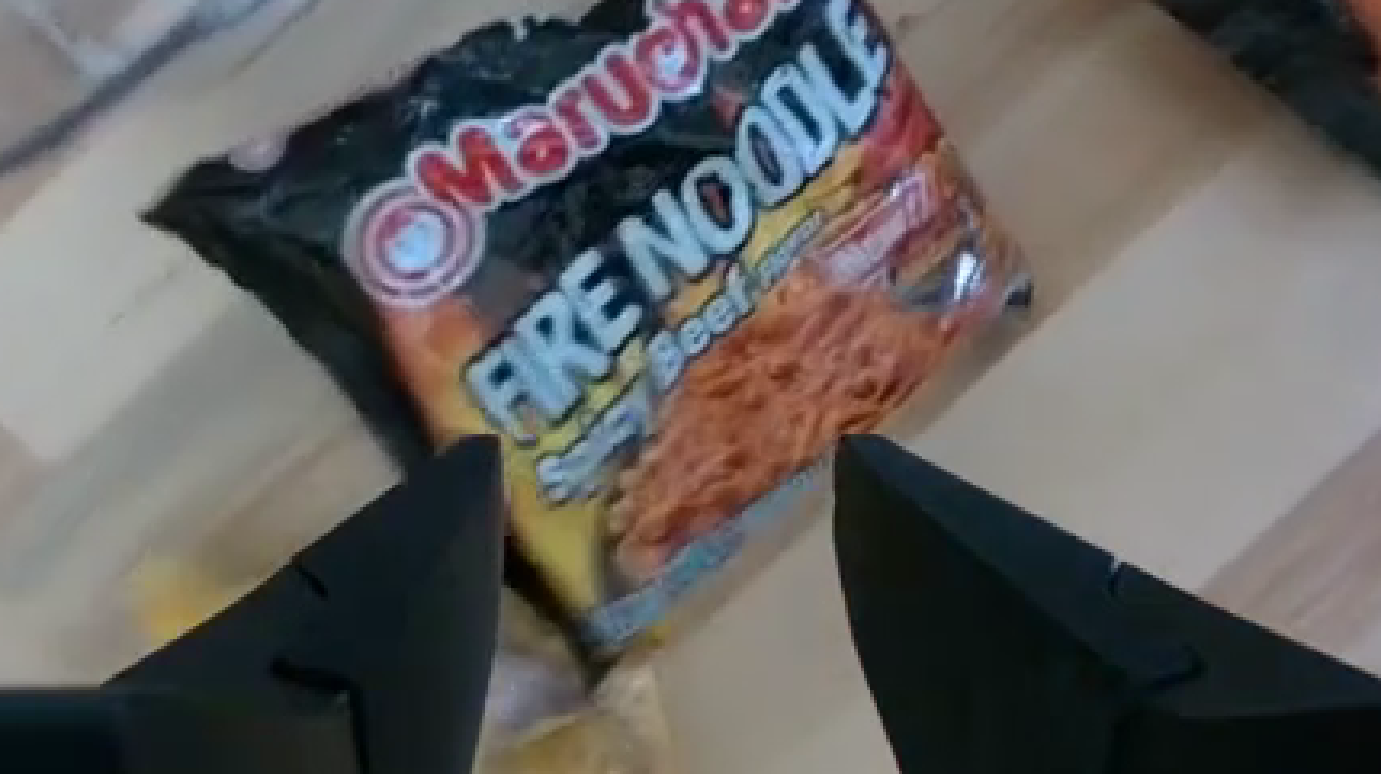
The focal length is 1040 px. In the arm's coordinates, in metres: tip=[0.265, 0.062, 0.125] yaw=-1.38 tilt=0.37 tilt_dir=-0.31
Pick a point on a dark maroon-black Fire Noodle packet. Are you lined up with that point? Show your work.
Dark maroon-black Fire Noodle packet: at (659, 309)
Spot straight below the gripper: (548, 398)
Gap right in the image ≈ 0.020 m
Gap up in the image ≈ 0.017 m
Image right, in the arm's axes = (cos(yaw), sin(yaw)) = (cos(-1.38), sin(-1.38)) = (0.190, -0.982)
Image up, in the arm's axes = (-sin(yaw), cos(yaw)) = (0.982, 0.190)
Move = gap right × image right + gap up × image up = 0.020 × (0.190, -0.982) + 0.017 × (0.982, 0.190) = (0.020, -0.016) m
Target = tip + move = (0.265, 0.062) + (0.020, -0.016) = (0.285, 0.046) m
Length of the move = √(0.020² + (-0.016)²) = 0.026 m
Lined up (within 0.02 m)? 0.026 ≥ 0.02, so no
